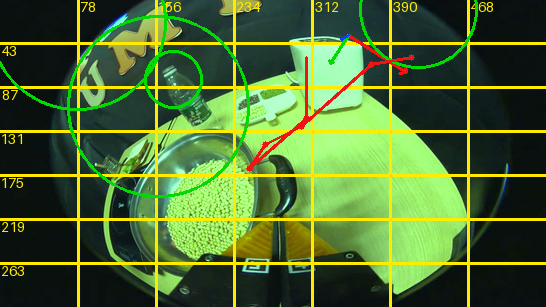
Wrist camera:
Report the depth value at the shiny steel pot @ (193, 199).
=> Estimated at 24.0 cm.
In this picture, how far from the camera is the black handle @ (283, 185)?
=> The camera is 14.2 cm from the black handle @ (283, 185).
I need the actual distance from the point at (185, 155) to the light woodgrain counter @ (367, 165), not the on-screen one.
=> approx 32.7 cm
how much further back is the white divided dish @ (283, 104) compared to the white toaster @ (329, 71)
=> My estimate is 12.2 cm.
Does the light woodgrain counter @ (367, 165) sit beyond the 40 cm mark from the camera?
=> no
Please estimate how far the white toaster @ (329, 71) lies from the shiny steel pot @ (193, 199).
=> Close to 34.9 cm.
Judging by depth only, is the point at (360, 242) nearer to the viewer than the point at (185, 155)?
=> yes
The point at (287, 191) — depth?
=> Approximately 13.7 cm.
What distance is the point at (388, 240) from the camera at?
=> The point at (388, 240) sits about 11.8 cm away.
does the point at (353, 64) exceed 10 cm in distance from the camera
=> yes
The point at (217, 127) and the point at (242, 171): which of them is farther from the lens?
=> I think the point at (217, 127).
